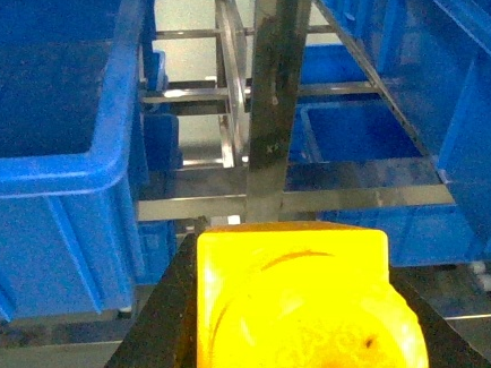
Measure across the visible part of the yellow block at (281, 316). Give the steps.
Physical size ~ 3.0 cm
Edge pixels: (198, 316), (415, 316)
Apparent size = 415 - 198 = 217 px
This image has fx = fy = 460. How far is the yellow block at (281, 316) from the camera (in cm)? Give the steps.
Depth = focal length * physical size / apparent size = 460 * 3.0 / 217 = 6.4 cm
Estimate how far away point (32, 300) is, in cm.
32.2
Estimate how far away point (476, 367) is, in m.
0.065
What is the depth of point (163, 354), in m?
0.062
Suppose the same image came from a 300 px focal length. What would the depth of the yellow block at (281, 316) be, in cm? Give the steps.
Depth = focal length * physical size / apparent size = 300 * 3.0 / 217 = 4.1 cm
